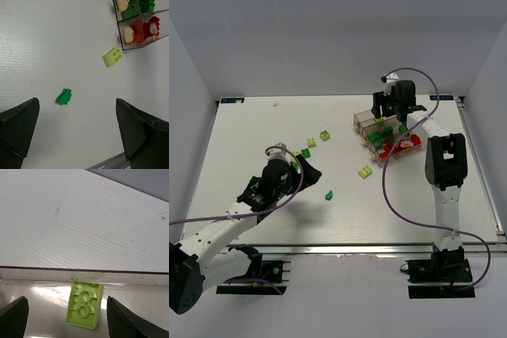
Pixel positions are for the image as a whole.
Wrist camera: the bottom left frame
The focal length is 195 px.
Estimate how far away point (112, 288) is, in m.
0.230
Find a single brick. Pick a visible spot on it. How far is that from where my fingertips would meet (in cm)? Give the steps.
Where the fingertips would meet: pixel (67, 301), depth ≈ 14.9 cm
Single brick: pixel (85, 305), depth ≈ 20.4 cm
Forward = object depth - fingertip depth = 20.4 - 14.9 = 5.5 cm
Right of the fingertips ≈ 1.7 cm
Down from the fingertips ≈ 1.0 cm
Total distance = sqrt(forward^2 + right^2 + down^2) = sqrt(5.5^2 + 1.7^2 + 1.0^2) = 5.8 cm
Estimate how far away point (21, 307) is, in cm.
13.3
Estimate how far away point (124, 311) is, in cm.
11.3
